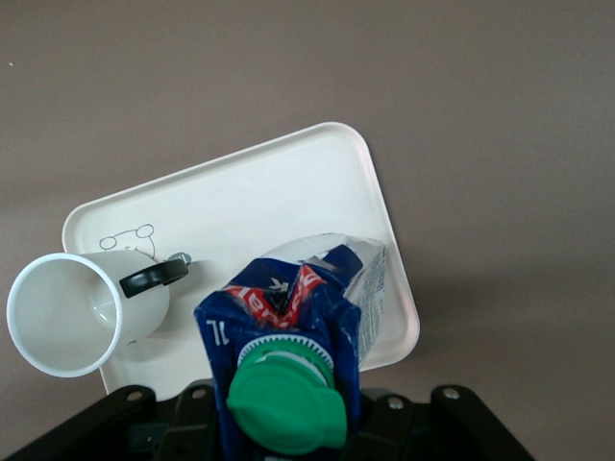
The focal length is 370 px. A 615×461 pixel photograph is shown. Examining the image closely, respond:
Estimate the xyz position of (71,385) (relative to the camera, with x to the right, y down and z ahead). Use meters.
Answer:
(-0.246, 0.159, 0.381)

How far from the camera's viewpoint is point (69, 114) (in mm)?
373

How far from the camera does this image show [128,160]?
1.200 ft

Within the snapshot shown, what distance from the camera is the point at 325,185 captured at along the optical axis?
339mm

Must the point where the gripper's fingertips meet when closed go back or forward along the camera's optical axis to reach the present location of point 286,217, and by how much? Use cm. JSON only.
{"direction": "forward", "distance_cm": 18.1}

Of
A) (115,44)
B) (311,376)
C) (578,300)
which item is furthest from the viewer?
(115,44)

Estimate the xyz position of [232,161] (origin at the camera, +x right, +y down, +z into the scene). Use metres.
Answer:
(-0.073, -0.066, 0.351)

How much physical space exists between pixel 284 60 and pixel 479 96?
0.583 feet

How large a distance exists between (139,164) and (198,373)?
0.698 feet

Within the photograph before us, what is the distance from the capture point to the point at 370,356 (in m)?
0.34

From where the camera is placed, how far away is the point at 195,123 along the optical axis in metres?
0.36

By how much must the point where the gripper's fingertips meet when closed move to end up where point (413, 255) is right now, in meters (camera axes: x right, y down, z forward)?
(0.104, -0.038, 0.169)

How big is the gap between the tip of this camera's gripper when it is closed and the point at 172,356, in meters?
0.24

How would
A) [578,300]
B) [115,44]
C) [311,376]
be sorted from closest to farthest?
[311,376] < [578,300] < [115,44]

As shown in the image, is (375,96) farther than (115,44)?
No

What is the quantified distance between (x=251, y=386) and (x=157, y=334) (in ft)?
1.02

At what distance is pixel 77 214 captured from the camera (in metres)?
0.37

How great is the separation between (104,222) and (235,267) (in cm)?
14.4

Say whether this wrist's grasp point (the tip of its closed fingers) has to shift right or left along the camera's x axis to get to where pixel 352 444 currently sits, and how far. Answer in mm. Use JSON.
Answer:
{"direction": "right", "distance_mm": 21}

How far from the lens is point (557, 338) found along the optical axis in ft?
1.04

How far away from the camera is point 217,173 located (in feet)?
1.16

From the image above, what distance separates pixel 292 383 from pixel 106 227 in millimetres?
345

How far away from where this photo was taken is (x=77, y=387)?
38.0 cm

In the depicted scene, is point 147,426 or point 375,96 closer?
point 147,426

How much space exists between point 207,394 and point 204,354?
26.6cm

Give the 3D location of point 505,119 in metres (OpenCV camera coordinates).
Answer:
(0.170, -0.097, 0.320)

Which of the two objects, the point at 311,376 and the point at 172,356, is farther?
the point at 172,356
